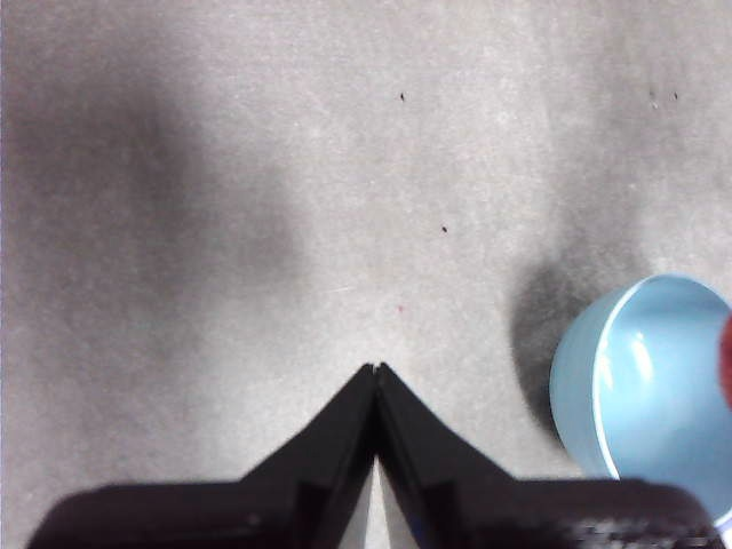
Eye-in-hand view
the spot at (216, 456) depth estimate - 21 cm
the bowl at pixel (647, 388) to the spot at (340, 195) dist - 22 cm
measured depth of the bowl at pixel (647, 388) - 31 cm
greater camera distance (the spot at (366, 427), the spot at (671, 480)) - the spot at (671, 480)
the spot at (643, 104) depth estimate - 34 cm
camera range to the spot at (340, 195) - 25 cm
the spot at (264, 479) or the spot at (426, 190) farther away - the spot at (426, 190)
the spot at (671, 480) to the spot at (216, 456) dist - 24 cm
